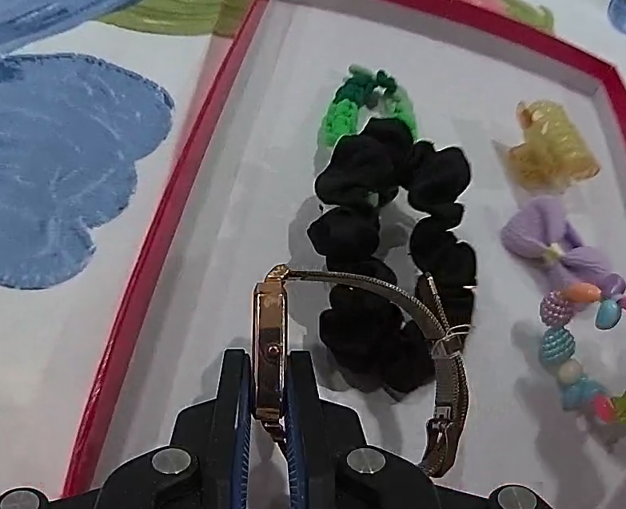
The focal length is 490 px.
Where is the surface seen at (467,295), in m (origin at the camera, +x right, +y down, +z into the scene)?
(0.052, 0.014, 0.161)

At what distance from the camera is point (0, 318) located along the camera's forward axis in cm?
12.6

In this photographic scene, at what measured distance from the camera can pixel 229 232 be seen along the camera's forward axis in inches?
6.66

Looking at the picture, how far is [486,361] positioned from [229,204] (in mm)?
108

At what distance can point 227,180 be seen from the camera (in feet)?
0.58

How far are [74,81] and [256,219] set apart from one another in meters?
0.09

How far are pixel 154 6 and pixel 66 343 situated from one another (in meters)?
0.16

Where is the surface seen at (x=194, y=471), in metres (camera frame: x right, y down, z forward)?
(-0.019, 0.037, 0.076)

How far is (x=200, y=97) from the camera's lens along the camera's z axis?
0.19m

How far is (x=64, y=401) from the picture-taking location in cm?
12.5

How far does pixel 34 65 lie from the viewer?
0.17 meters

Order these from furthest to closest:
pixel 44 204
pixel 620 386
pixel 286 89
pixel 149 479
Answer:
pixel 286 89
pixel 620 386
pixel 44 204
pixel 149 479

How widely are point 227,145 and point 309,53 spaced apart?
7.7cm

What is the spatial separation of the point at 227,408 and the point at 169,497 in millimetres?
24

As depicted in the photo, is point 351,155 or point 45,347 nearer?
point 45,347

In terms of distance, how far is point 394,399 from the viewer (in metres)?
0.15

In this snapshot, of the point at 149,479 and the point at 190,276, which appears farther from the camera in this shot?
the point at 190,276

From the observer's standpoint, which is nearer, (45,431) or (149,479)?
(149,479)

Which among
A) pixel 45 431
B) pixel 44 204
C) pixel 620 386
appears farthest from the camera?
pixel 620 386

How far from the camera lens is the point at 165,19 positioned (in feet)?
0.65

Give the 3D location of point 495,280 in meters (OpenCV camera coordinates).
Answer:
(0.072, 0.010, 0.185)

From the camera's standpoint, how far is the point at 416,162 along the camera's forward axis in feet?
0.53

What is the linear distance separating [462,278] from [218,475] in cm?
10.9
